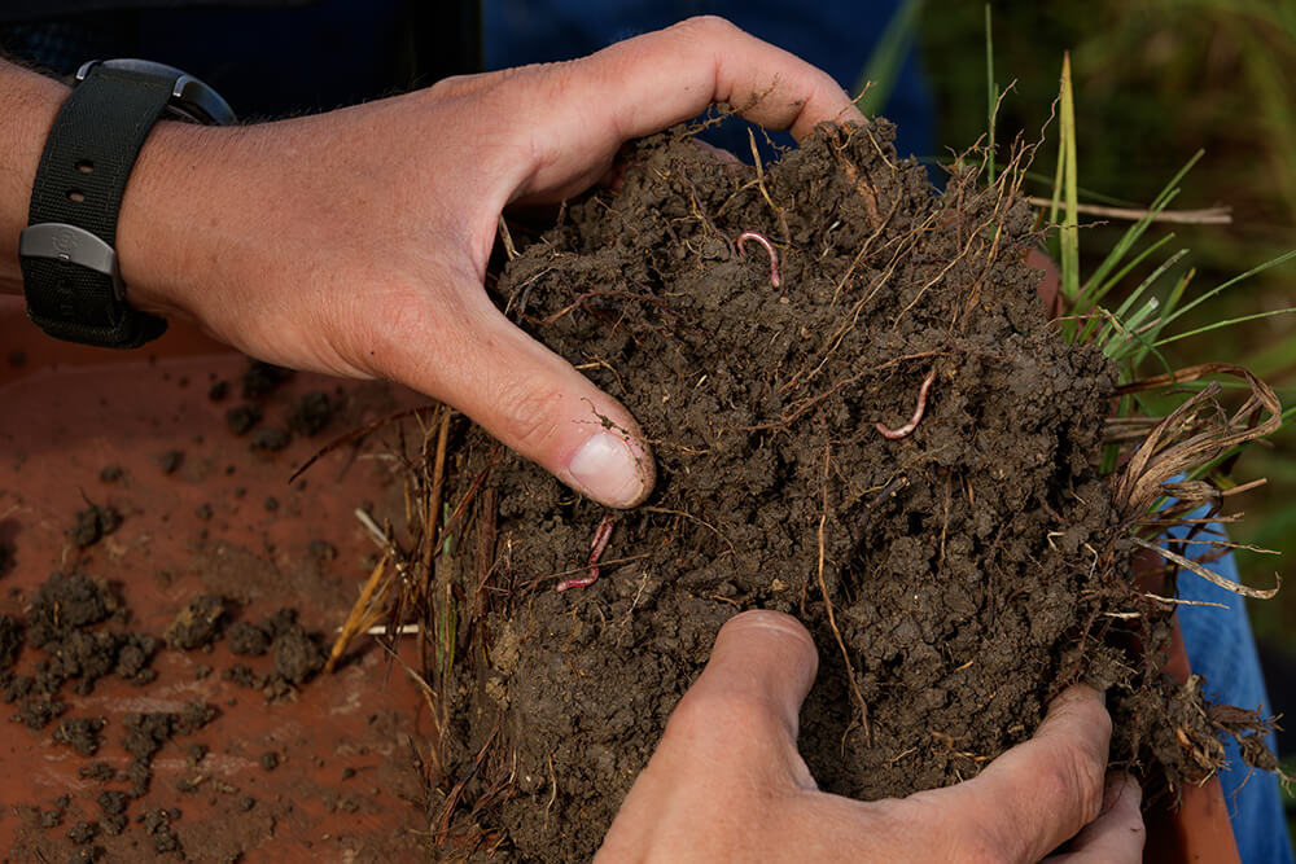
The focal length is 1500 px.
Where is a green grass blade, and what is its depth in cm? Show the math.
Location: (1068, 192)
Edges: (1068, 52), (1071, 303)
Apparent size = √((1071 - 1068)² + (303 - 52)²) = 251 px
Physical size ≈ 6.2 cm
Depth = focal length · physical size / apparent size = 1500 · 6.2 / 251 = 37.1 cm
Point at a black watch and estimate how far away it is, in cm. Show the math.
Location: (96, 197)
Edges: (60, 337), (138, 60)
Apparent size = √((138 - 60)² + (337 - 60)²) = 288 px
Physical size ≈ 6.4 cm
Depth = focal length · physical size / apparent size = 1500 · 6.4 / 288 = 33.3 cm
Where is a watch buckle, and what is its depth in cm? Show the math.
Location: (71, 249)
Edges: (22, 229), (121, 275)
Apparent size = √((121 - 22)² + (275 - 229)²) = 109 px
Physical size ≈ 2.4 cm
Depth = focal length · physical size / apparent size = 1500 · 2.4 / 109 = 33.0 cm
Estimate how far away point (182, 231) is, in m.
0.323
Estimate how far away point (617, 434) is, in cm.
29.0
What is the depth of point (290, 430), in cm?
39.3
